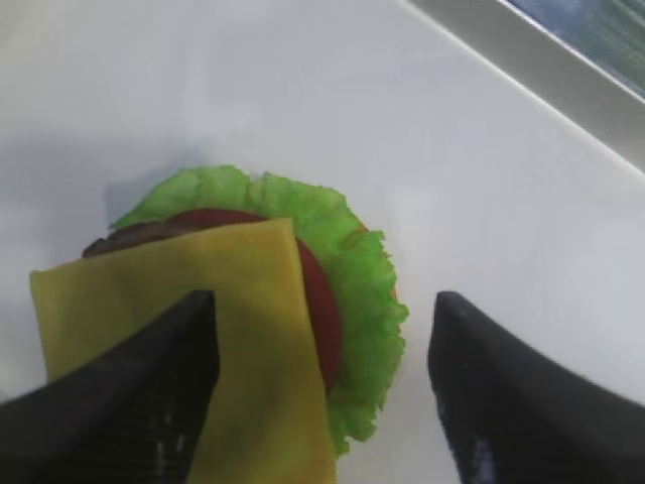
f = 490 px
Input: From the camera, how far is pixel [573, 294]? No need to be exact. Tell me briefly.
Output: The z-distance from the camera to pixel [573, 294] is 0.18 meters.
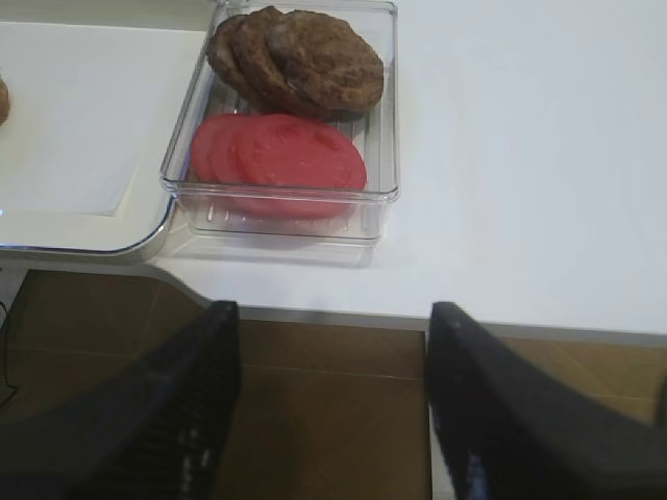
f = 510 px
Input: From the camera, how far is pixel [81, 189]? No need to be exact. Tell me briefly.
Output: The z-distance from the camera to pixel [81, 189] is 0.33 meters.
